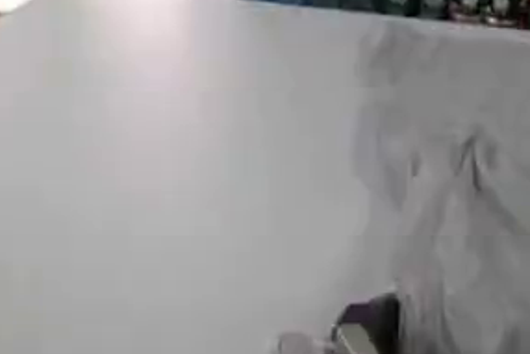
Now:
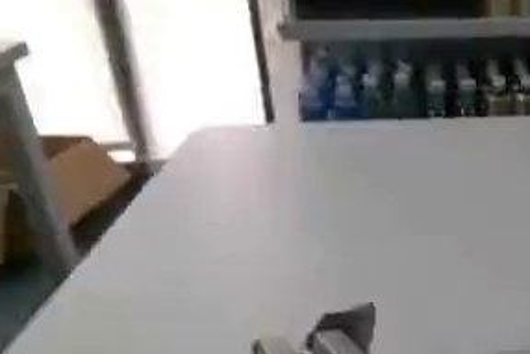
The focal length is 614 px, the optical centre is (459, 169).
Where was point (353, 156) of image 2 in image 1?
[271, 50]
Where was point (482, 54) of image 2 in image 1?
out of view
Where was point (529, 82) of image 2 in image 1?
[502, 5]
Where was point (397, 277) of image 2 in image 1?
[304, 234]
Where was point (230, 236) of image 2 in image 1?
[59, 141]
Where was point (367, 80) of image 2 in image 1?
out of view
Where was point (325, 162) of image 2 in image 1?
[231, 53]
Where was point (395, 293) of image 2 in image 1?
[296, 262]
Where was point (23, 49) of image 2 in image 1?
out of view
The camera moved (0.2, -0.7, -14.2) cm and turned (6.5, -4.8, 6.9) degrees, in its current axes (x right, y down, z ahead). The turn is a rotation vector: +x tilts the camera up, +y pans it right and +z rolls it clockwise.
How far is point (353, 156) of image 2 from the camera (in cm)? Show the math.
Match in image 1: (271, 50)
Lens distortion: small
With the camera's turn undone = (271, 50) rotated by (-6.5, 4.8, -6.9) degrees = (320, 142)
Shift in x = 320 - 353 = -33 px
Pixels from centre = 320 - 459 = -139 px
Depth = (focal length · move right - pixels from centre · move ahead) / shift = (614 · 0.2 - (-139) · (-14.2)) / (-33) = (122.8 - 1973.8) / (-33) = -1851 / (-33) = 56.1 cm
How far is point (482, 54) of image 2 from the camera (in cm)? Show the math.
Match in image 1: out of view, so can't triangulate
Depth ≈ 159.9 cm
